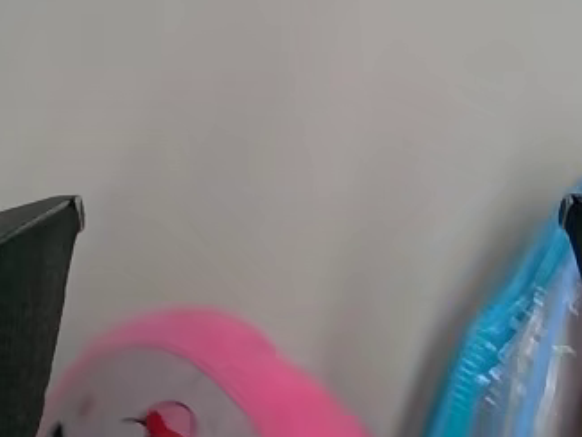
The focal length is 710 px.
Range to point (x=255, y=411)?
14 cm
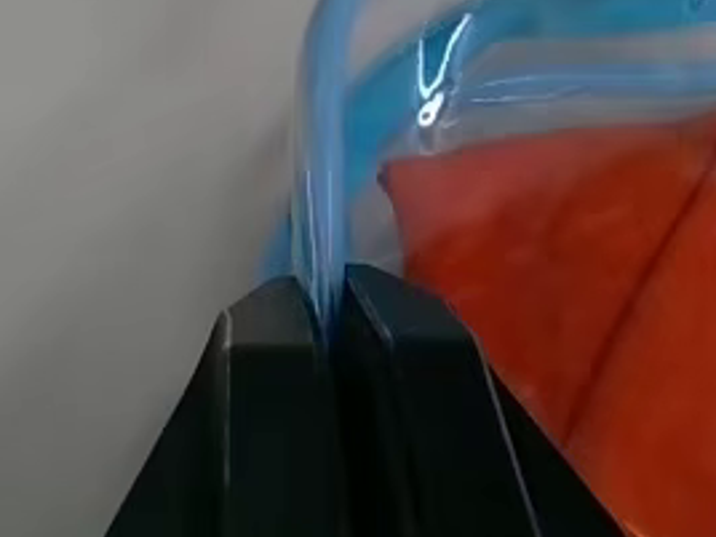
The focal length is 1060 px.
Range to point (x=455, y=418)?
7 cm
